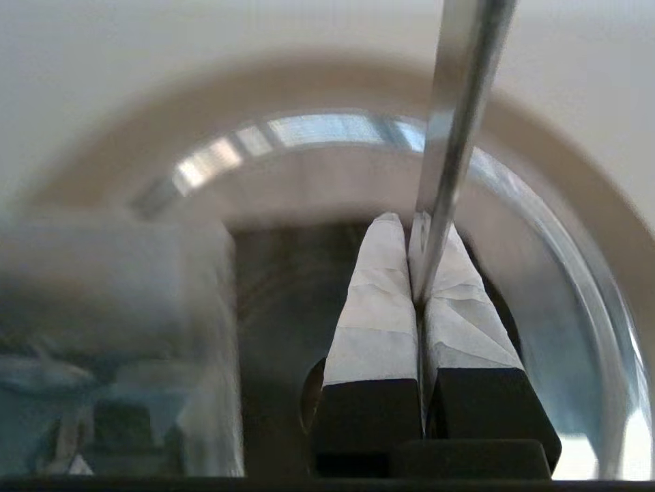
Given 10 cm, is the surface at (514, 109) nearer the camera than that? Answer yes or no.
no
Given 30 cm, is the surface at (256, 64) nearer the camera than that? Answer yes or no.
yes
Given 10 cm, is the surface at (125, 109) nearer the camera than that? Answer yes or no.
no
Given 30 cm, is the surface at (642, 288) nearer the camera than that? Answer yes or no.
yes
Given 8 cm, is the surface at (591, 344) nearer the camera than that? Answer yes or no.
no
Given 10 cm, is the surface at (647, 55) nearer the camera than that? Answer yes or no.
no
